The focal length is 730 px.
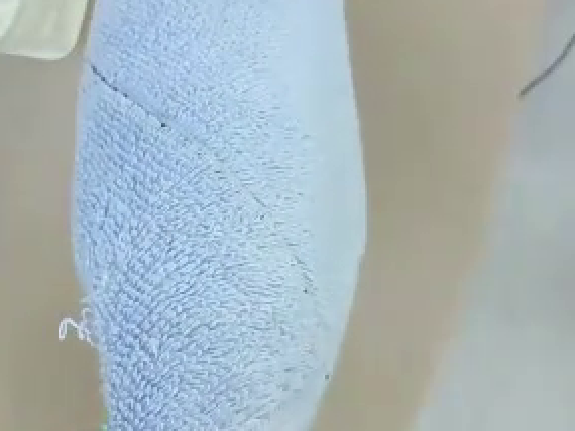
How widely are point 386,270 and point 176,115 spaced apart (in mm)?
450

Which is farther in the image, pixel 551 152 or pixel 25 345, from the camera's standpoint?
pixel 551 152

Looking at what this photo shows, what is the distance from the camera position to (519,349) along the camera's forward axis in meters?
1.576

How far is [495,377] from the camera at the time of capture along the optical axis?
158.7 cm

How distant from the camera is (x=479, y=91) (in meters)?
0.537

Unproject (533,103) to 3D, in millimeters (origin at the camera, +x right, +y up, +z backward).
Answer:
(516, 227, -1464)

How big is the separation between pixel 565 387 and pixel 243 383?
1682 mm

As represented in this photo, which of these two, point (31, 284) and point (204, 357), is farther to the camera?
point (31, 284)

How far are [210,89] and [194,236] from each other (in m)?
0.029

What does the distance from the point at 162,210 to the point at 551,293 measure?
5.143 feet

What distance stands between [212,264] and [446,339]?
49.2 cm

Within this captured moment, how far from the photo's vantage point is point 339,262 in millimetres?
128

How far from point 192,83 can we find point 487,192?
458 millimetres

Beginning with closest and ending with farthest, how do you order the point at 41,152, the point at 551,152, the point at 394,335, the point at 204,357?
the point at 204,357
the point at 41,152
the point at 394,335
the point at 551,152

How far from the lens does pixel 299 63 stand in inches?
5.44

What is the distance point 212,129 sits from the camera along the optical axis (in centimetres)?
12.4

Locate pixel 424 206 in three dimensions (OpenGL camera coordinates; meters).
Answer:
(0.104, 0.007, -0.552)

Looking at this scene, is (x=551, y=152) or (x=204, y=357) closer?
(x=204, y=357)

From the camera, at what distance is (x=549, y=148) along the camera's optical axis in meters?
1.485

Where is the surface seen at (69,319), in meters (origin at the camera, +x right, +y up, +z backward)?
(-0.169, -0.082, -0.553)

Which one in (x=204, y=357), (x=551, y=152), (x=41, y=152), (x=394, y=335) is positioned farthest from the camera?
(x=551, y=152)

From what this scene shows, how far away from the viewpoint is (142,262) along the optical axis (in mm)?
114

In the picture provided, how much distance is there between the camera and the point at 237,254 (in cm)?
11.5
